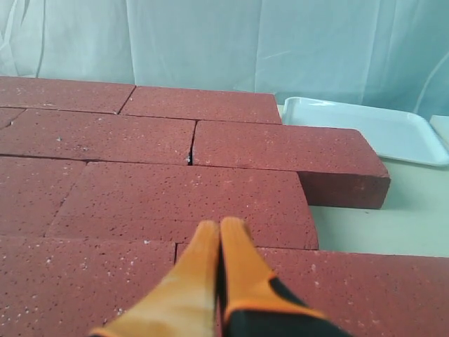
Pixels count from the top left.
Could you estimate how far the dark-red speckled rectangular brick seen at x=130, y=201 is from the fingertips of the gripper? [centimeters] around 23.4 cm
